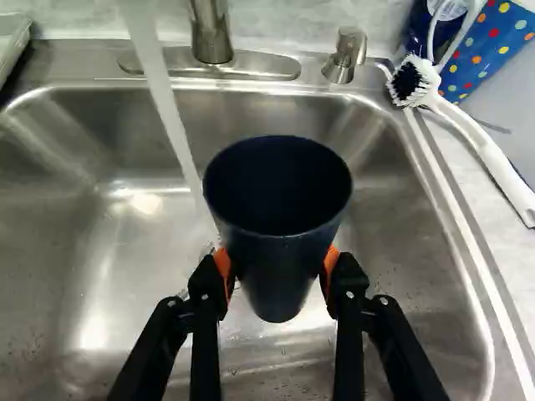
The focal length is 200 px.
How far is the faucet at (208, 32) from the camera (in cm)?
24.3
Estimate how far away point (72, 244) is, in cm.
31.1
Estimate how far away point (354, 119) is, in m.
0.33
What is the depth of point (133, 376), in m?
0.08
